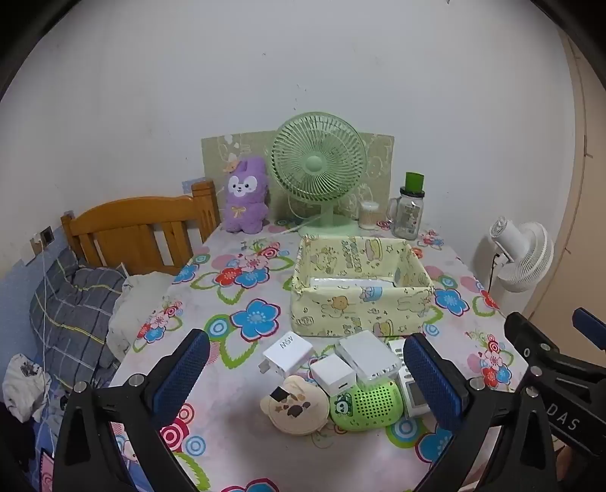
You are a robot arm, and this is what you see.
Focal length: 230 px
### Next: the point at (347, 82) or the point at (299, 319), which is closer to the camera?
The point at (299, 319)

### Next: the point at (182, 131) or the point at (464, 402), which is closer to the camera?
The point at (464, 402)

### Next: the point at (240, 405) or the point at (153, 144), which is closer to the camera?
The point at (240, 405)

